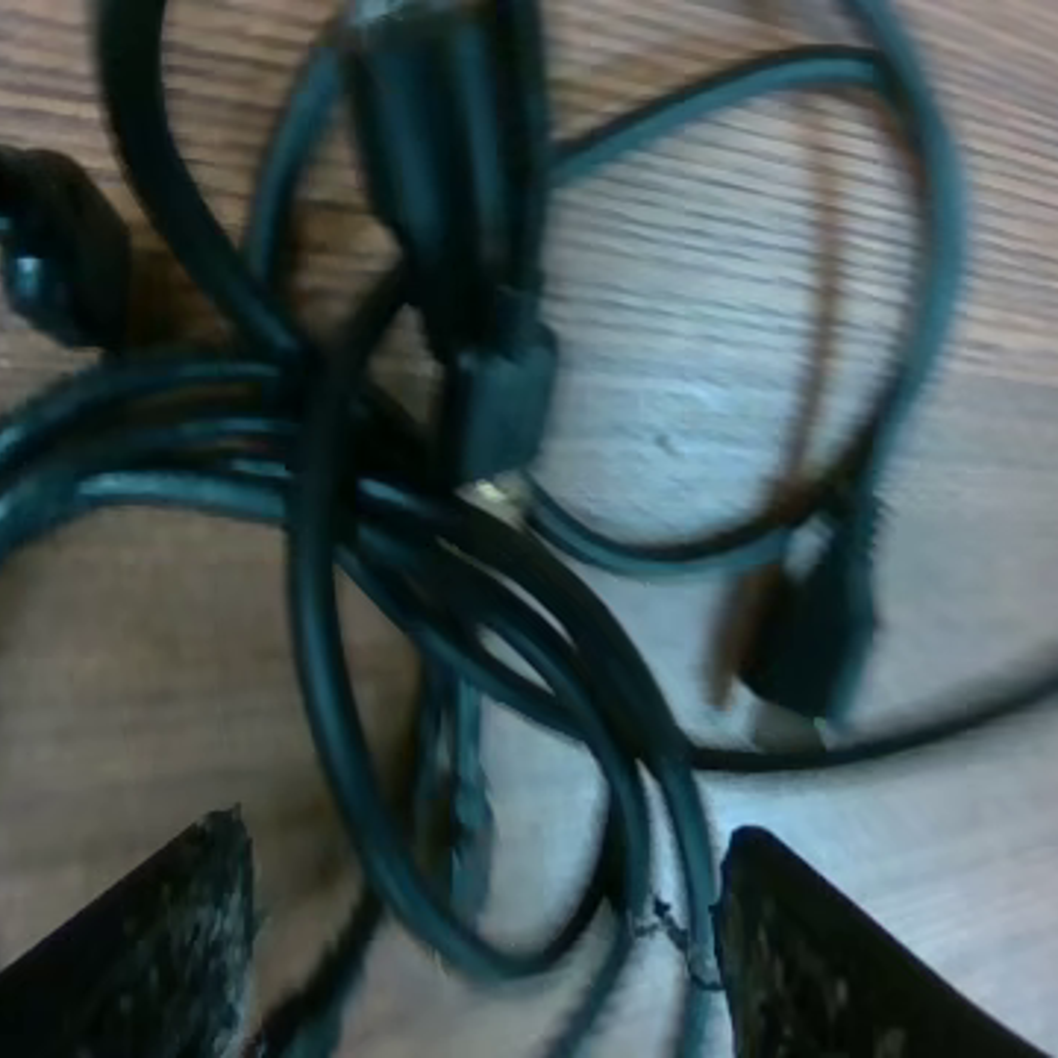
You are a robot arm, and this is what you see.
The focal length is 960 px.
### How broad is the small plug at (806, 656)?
About 2 centimetres across.

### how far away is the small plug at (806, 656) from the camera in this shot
The depth is 18 centimetres.

